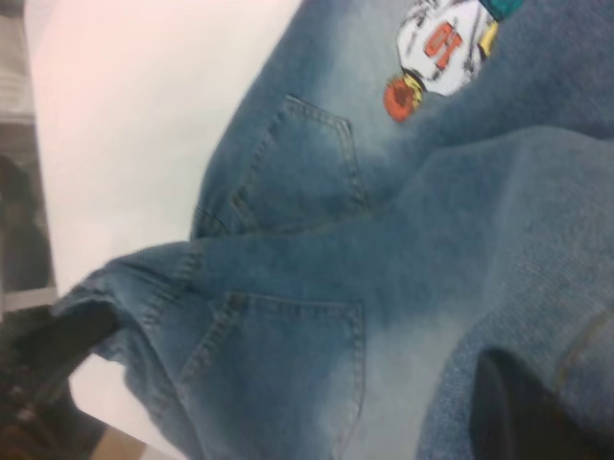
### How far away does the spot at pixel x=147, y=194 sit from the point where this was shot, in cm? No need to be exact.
64 cm

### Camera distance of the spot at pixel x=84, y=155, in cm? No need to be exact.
74 cm

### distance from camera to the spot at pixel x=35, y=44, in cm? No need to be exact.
82 cm

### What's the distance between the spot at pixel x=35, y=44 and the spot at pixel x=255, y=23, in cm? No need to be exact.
48 cm

